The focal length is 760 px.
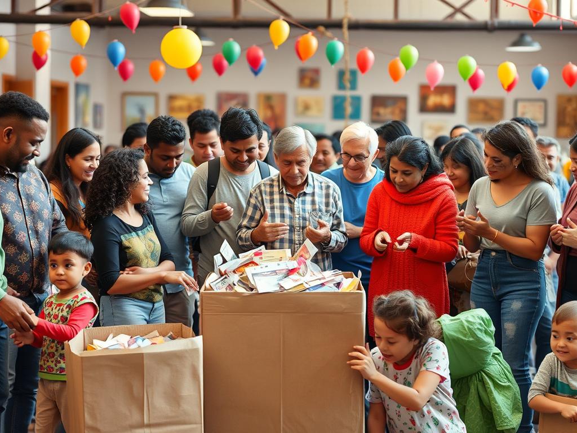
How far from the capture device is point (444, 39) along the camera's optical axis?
1288cm

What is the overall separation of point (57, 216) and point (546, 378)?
199 centimetres

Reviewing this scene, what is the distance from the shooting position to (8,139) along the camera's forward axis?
2621 millimetres

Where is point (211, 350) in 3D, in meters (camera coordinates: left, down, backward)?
(0.24, 0.42, -2.34)

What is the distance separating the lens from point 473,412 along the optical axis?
9.45 ft

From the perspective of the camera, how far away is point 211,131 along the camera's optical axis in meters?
4.35

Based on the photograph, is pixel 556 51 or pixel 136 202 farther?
pixel 556 51

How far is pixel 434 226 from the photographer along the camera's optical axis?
326cm

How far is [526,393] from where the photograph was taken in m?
3.36

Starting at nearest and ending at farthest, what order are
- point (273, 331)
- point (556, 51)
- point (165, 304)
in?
point (273, 331) < point (165, 304) < point (556, 51)

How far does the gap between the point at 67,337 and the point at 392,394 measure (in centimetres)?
114

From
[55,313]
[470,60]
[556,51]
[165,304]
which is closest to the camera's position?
[55,313]

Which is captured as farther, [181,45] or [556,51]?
[556,51]

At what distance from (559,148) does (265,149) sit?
2564 mm

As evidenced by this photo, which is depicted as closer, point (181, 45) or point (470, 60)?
point (181, 45)

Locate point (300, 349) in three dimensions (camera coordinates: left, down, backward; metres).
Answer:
(-0.04, 0.41, -2.32)

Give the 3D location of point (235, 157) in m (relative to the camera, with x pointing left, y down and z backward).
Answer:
(0.24, -0.27, -3.43)

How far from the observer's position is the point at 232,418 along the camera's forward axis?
238cm

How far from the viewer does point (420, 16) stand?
13094mm

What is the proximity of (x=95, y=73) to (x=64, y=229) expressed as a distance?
1060 cm

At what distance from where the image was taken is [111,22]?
27.2 feet

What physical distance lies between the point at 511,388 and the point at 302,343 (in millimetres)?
1047

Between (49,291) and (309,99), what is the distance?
1057 centimetres
